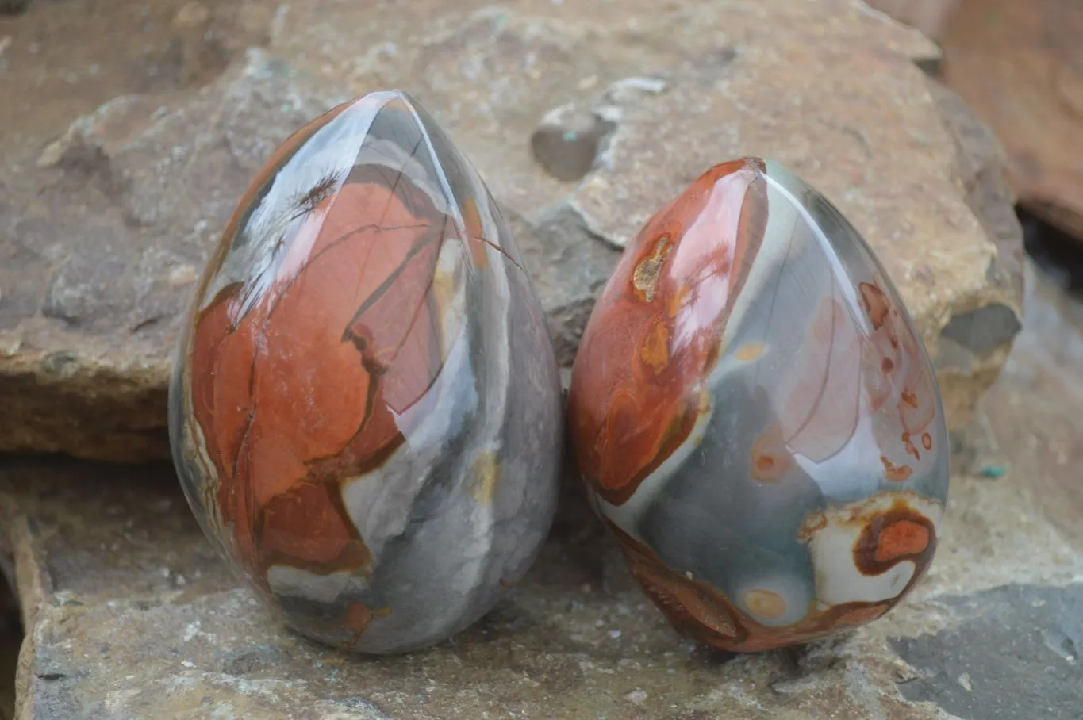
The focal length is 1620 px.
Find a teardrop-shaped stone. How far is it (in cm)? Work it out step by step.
Position in the image: (370, 385)
Opposite edges: (356, 100), (382, 649)
Size in the image = √((382 − 356)² + (649 − 100)²) = 550 px
True size ≈ 10.2 cm
Depth = focal length × true size / size in the image = 1620 × 10.2 / 550 = 30.0 cm
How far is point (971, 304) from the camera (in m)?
0.39
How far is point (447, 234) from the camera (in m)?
0.30
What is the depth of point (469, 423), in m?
0.30
